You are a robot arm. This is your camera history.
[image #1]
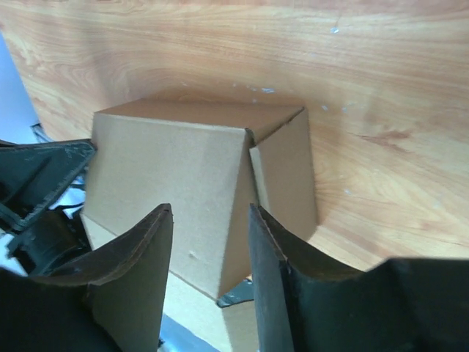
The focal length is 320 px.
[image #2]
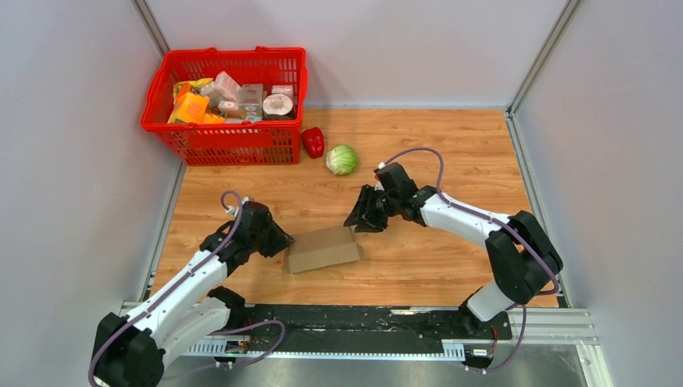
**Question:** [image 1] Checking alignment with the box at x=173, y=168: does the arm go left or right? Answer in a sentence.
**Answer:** Measured against the claw, the box at x=173, y=168 lies left.

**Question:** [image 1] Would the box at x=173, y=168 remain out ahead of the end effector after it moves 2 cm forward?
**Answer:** Yes

